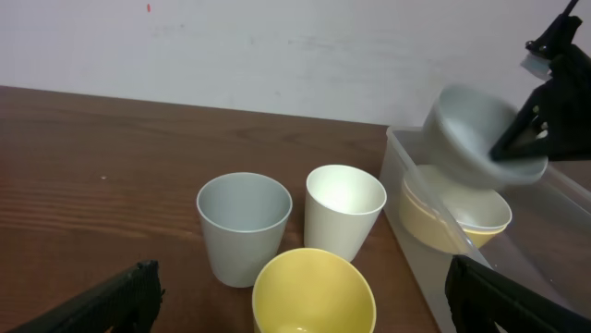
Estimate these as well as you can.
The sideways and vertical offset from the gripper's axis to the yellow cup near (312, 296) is 1.2 cm to the right and 11.5 cm down.
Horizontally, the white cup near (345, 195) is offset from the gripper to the right.
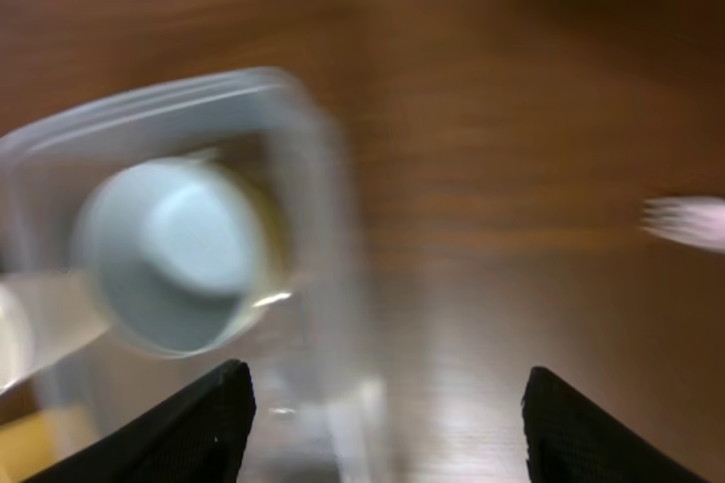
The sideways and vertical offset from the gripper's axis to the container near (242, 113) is 10.0 cm to the left and 2.5 cm up.
